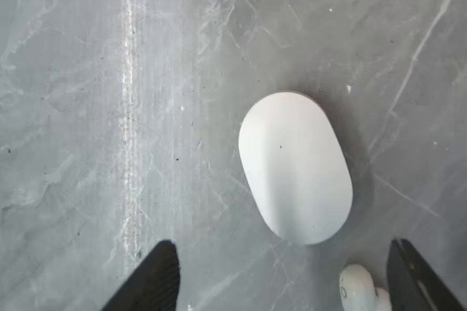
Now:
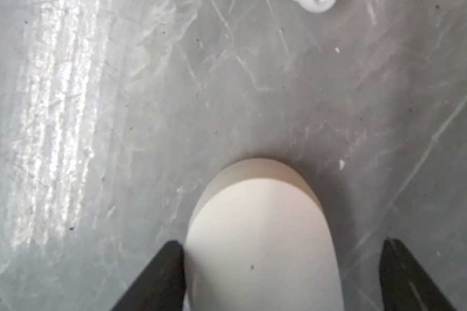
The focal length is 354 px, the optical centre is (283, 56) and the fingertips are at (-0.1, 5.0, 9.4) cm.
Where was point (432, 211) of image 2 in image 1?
[424, 111]
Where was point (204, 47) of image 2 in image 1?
[242, 26]
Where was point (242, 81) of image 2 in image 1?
[270, 44]
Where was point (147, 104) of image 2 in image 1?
[212, 70]
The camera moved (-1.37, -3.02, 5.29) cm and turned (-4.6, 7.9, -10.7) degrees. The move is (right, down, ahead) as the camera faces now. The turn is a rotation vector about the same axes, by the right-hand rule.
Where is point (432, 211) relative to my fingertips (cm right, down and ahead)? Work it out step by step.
Same point in image 1: (424, 111)
Lens distortion: small
With the camera's turn undone = (424, 111) rotated by (4.6, -7.9, 10.7) degrees = (360, 100)
Disparity in y = 100 - 211 = -111 px
Pixels from centre = 100 - 56 = 44 px
Depth = (focal length * move down - pixels from centre * move ahead) / disparity = (354 * (-3.02) - 44 * 5.29) / (-111) = (-1069.08 - 232.76) / (-111) = -1301.84 / (-111) = 11.7 cm
Right of the camera ≈ 5.0 cm
Down from the camera ≈ 4.8 cm
From the fingertips = (right, down, depth) - fingertips = (5.0, 4.8, 11.7) - (-0.1, 5.0, 9.4) = (5.1, -0.2, 2.3) cm
If I closed now, would that point be between the fingertips? no
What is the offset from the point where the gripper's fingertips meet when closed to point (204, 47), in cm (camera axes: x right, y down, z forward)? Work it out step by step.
Same point in image 1: (242, 26)
Lens distortion: small
With the camera's turn undone = (242, 26) rotated by (4.6, -7.9, 10.7) degrees = (200, -16)
Disparity in y = -16 - 47 = -63 px
Pixels from centre = -16 - 56 = -72 px
Depth = (focal length * move down - pixels from centre * move ahead) / disparity = (354 * (-3.02) - (-72) * 5.29) / (-63) = (-1069.08 - (-380.88)) / (-63) = -688.2 / (-63) = 10.9 cm
Right of the camera = (x - centre x) * depth / focal length = (204 - 283) * 10.9 / 354 = -2.4 cm
Down from the camera = (y - centre y) * depth / focal length = (47 - 56) * 10.9 / 354 = -0.3 cm
From the fingertips = (right, down, depth) - fingertips = (-2.4, -0.3, 10.9) - (-0.1, 5.0, 9.4) = (-2.3, -5.3, 1.5) cm
If I closed now, would that point be between the fingertips? no
